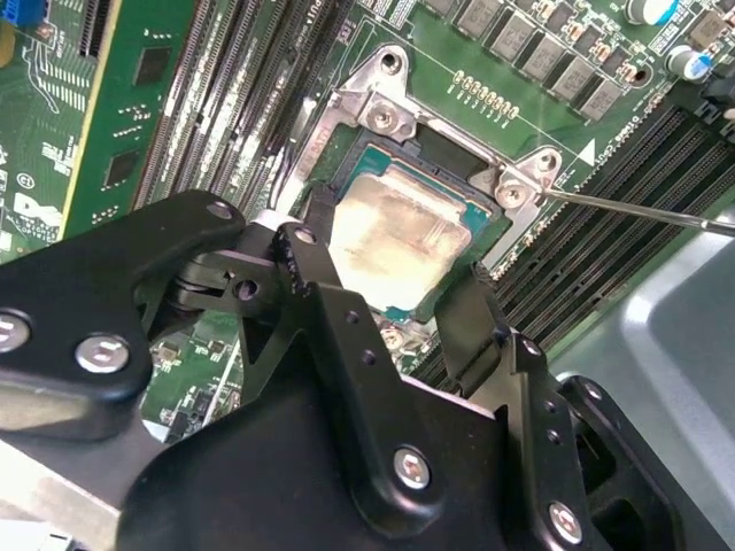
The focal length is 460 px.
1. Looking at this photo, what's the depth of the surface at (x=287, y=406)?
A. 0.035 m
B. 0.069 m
B. 0.069 m
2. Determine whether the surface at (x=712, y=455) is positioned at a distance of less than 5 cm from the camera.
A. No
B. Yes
A. No
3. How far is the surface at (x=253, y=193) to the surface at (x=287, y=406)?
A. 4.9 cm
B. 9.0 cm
B. 9.0 cm
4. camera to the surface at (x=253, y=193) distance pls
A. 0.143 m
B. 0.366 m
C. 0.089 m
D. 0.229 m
A. 0.143 m
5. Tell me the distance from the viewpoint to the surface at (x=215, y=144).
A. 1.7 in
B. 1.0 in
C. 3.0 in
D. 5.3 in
D. 5.3 in
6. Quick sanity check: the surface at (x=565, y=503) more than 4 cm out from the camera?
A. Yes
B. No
A. Yes
